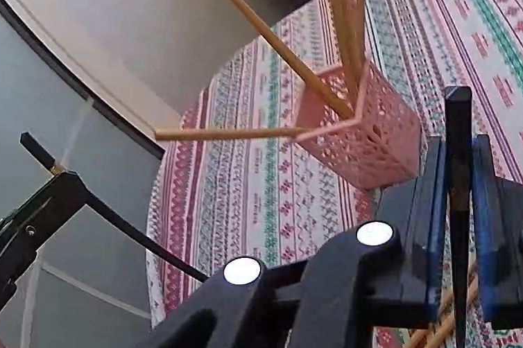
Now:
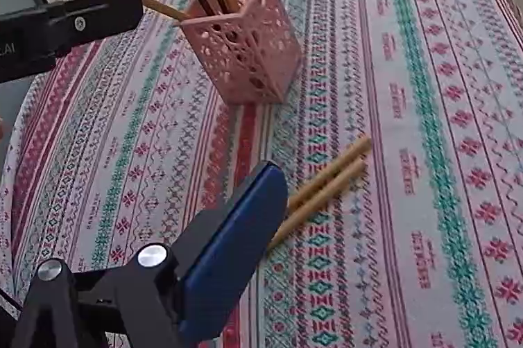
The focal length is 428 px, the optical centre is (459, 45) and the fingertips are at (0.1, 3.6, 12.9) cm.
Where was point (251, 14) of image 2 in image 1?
[366, 112]
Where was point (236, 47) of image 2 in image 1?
[360, 145]
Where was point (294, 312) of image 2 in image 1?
out of view
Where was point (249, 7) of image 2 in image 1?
[362, 108]
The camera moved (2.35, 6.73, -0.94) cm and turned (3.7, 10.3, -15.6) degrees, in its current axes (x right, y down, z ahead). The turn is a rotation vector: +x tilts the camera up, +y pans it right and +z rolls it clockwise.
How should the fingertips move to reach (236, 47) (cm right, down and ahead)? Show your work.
In image 1: (360, 145)
Lens distortion: noticeable, but triangulation still works here
Without the rotation = (360, 145) rotated by (-3.7, -10.3, 15.6) degrees = (243, 138)
Parallax in y = 138 - 47 = 91 px
Pixels from centre = 138 - 45 = 93 px
Depth = (focal length * move down - pixels from centre * move ahead) / parallax = (428 * 6.73 - 93 * (-0.94)) / 91 = (2880.44 - (-87.42)) / 91 = 2967.86 / 91 = 32.6 cm
Right of the camera: about -18.8 cm
Down from the camera: about 0.1 cm
From the fingertips = (right, down, depth) - fingertips = (-18.8, 0.1, 32.6) - (0.1, 3.6, 12.9) = (-18.9, -3.5, 19.7) cm
Between the fingers? no
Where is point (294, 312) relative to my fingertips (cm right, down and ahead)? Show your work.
In image 1: out of view, so can't triangulate
Estimated depth: about 21.8 cm
Right of the camera: about -10.5 cm
Down from the camera: about 17.0 cm
From the fingertips = (right, down, depth) - fingertips = (-10.5, 17.0, 21.8) - (0.1, 3.6, 12.9) = (-10.6, 13.4, 8.9) cm
Between the fingers? no
